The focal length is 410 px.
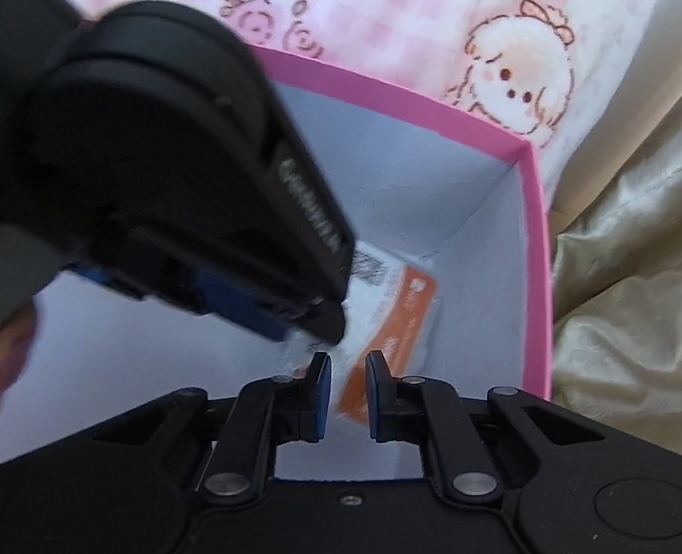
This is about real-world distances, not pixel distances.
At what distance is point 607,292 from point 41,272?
489mm

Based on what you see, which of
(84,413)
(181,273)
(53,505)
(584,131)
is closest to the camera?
(53,505)

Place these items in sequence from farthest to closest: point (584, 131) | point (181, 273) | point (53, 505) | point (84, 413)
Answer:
point (584, 131)
point (84, 413)
point (181, 273)
point (53, 505)

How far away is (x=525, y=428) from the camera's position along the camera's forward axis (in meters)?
0.070

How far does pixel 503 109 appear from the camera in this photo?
0.797 ft

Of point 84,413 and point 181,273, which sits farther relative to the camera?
point 84,413

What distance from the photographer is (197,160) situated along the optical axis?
6.1cm

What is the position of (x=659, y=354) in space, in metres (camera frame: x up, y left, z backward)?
(-0.080, -0.318, -0.327)

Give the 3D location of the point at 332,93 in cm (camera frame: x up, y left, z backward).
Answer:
(7.3, 0.4, -15.5)

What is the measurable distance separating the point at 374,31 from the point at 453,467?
0.775ft

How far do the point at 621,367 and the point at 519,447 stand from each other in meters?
0.411

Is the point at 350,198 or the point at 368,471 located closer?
the point at 368,471

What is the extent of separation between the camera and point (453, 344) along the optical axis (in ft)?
0.571

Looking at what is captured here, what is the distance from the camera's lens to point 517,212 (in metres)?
0.152

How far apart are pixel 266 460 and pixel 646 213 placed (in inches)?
17.63

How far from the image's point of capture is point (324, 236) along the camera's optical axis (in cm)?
9.6

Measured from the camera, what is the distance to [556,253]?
1.420 feet

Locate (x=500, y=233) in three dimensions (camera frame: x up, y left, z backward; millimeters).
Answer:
(17, -65, -160)

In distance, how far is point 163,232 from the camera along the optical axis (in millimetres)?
85

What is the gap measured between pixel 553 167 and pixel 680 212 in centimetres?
20.1

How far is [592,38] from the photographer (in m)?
0.224

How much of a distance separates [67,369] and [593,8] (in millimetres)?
396
